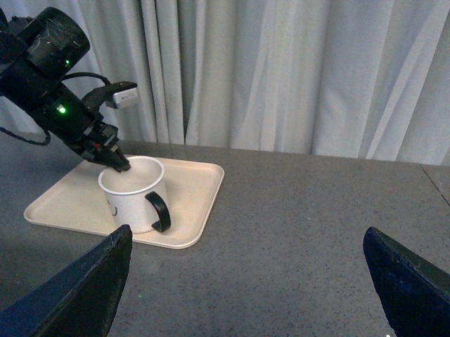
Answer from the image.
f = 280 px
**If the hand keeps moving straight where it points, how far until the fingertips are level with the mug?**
Still 23.8 cm.

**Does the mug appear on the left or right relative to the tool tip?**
left

